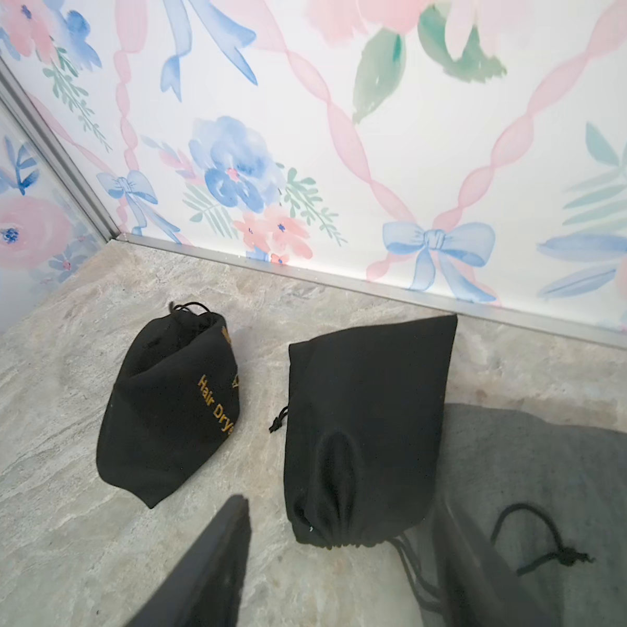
Which way must the grey cloth pouch near x=511, y=458 move to be centred horizontally in the photo, right or left?
left
Is the gripper opening of 20 centimeters too narrow to fit around the black drawstring pouch near x=170, y=419? True or false?
false
Which direction, right or left, would a robot push the grey cloth pouch near x=511, y=458 to get it to the black drawstring pouch near x=170, y=419?
left
